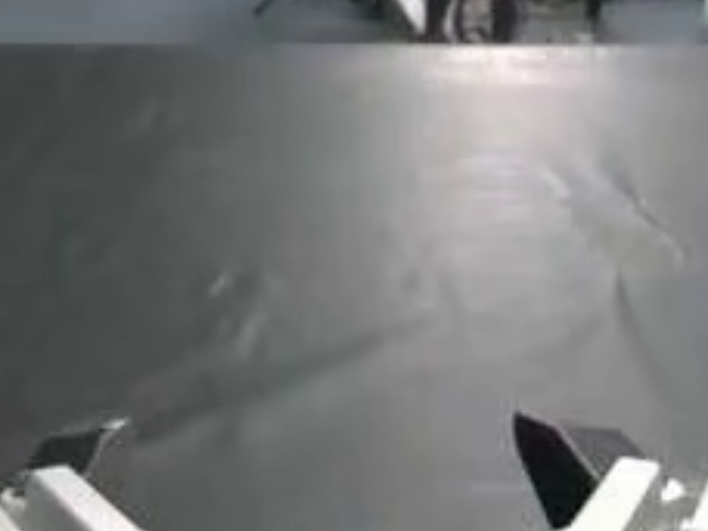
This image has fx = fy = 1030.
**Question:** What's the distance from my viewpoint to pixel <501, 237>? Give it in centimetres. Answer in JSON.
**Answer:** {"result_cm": 38.6}

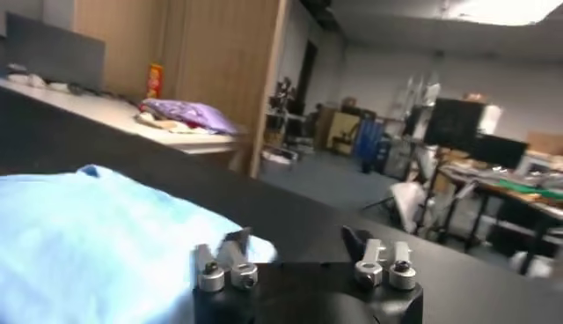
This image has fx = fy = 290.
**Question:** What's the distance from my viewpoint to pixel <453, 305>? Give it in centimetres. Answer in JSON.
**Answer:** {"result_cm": 31.1}

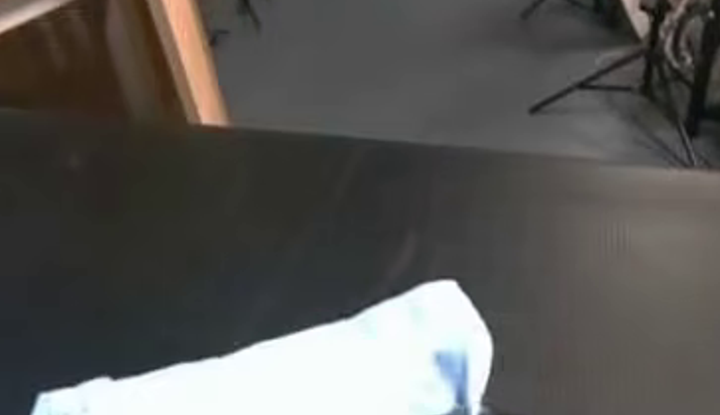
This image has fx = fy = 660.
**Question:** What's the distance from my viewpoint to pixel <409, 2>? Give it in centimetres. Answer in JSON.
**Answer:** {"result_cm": 336.5}

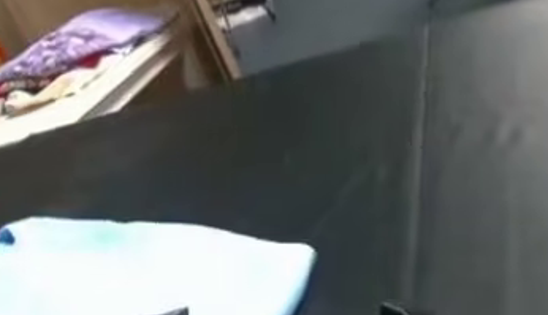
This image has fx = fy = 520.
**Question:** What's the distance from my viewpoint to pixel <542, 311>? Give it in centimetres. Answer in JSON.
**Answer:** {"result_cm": 21.0}

